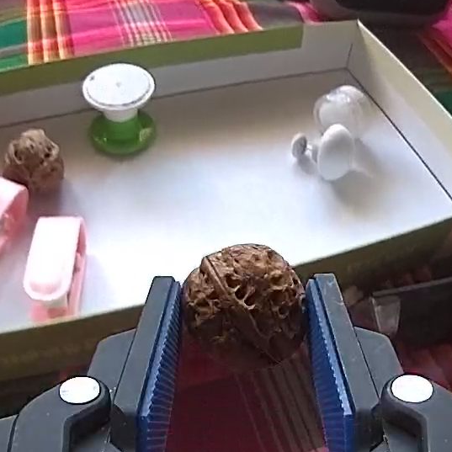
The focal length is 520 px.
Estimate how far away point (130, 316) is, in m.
0.156
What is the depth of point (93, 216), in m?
0.221
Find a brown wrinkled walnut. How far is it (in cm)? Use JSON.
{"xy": [243, 298], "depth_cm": 10.8}
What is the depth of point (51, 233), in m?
0.186
